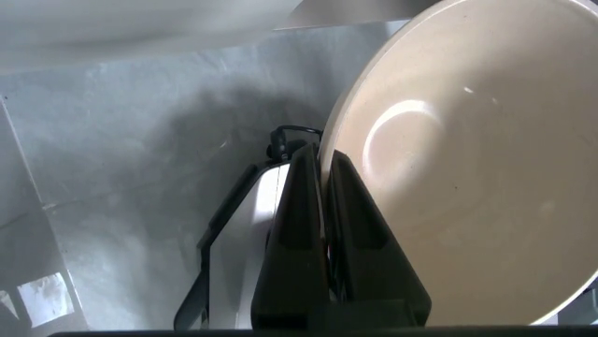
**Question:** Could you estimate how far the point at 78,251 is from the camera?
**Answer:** 57.1 cm

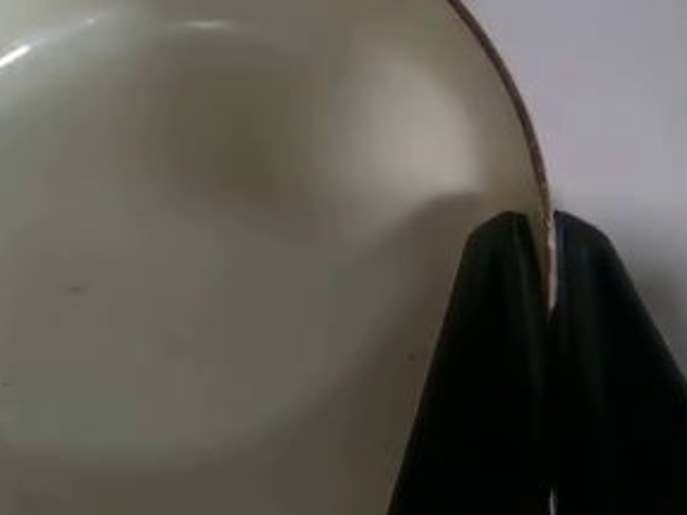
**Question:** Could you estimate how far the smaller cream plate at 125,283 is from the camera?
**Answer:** 16.5 cm

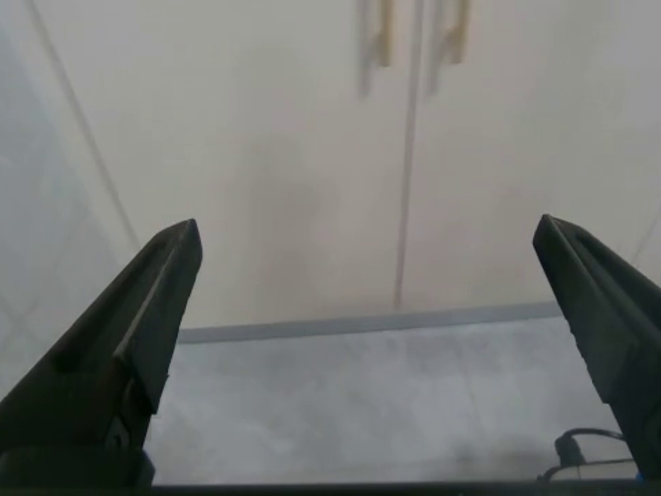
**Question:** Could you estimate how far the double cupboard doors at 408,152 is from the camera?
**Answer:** 60.6 cm

